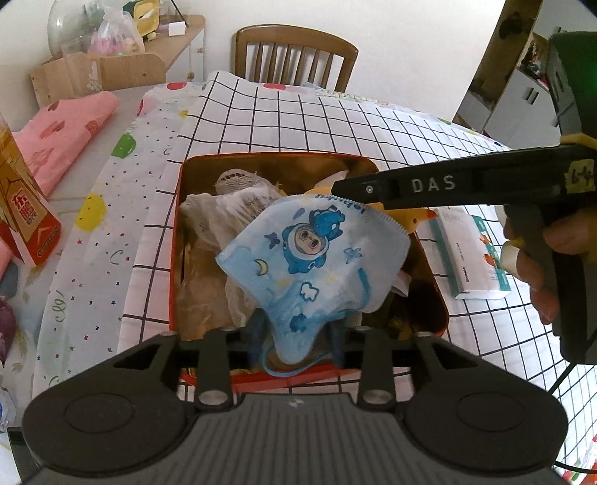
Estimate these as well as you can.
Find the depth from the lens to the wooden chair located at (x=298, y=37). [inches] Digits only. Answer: 31.4
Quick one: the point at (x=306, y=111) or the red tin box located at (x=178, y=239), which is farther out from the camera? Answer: point at (x=306, y=111)
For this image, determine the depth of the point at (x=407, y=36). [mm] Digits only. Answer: 866
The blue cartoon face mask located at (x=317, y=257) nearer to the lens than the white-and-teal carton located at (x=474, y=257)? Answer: yep
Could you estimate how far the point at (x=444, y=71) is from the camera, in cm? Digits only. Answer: 100.0
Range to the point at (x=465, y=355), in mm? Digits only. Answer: 71
